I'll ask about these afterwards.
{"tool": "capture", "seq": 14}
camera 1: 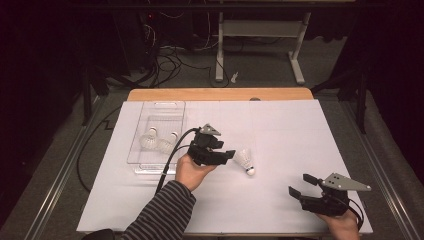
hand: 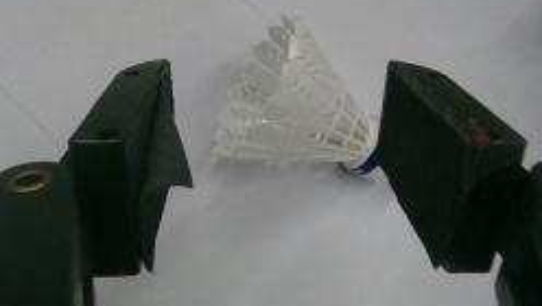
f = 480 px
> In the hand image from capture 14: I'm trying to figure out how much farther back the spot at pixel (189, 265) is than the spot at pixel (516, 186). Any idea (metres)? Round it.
My estimate is 0.10 m.
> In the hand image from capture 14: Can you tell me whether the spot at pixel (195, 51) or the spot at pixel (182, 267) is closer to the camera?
That would be the spot at pixel (182, 267).
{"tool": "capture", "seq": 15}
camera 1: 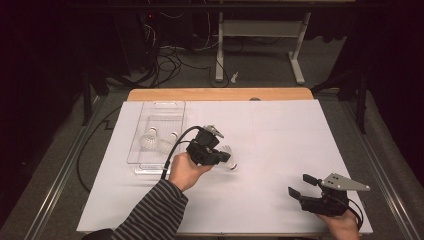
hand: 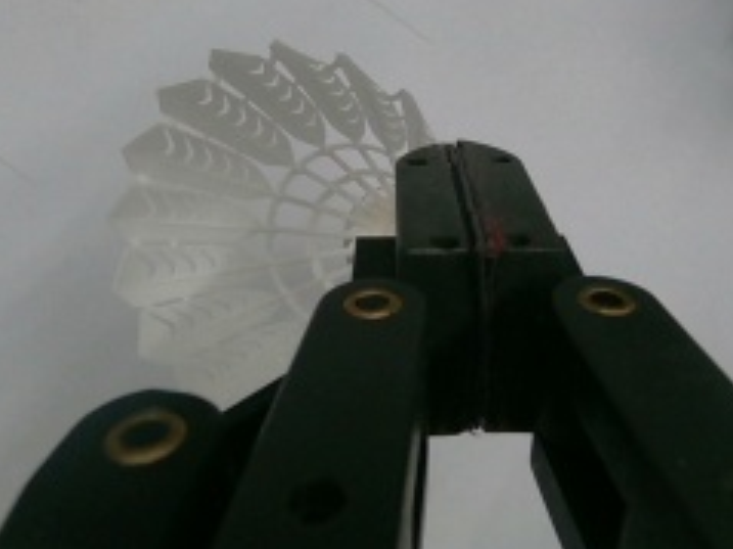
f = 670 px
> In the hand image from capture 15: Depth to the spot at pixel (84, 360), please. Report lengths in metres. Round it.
Its depth is about 0.18 m.
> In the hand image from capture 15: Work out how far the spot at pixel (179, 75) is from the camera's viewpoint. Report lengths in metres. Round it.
Its depth is about 0.21 m.
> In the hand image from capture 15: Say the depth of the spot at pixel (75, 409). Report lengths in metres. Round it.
0.18 m, roughly.
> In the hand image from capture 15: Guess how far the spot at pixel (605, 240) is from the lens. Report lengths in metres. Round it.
Maybe 0.22 m.
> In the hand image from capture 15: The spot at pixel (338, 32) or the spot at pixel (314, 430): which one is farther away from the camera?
That would be the spot at pixel (338, 32).
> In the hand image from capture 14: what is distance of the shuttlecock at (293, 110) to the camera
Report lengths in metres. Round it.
Close to 0.17 m.
